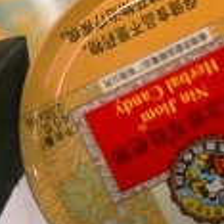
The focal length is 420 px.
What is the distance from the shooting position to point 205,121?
77 mm

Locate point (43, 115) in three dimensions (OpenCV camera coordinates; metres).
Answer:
(-0.013, 0.001, 0.081)

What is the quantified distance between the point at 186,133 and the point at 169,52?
0.016 meters

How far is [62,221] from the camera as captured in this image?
0.082m

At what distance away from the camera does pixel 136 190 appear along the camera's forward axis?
0.261ft

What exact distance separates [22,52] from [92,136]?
0.094 ft

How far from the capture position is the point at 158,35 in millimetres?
78

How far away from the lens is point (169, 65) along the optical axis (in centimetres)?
7.8

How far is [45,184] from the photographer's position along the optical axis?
0.268 feet

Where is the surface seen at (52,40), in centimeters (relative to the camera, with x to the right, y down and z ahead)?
(-1.1, -1.4, 8.1)

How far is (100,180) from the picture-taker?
0.080 m

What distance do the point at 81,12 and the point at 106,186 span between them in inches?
1.32

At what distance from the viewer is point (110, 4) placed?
79mm

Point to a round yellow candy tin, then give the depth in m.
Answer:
[190,127], 0.078 m

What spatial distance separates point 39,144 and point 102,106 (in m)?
0.014
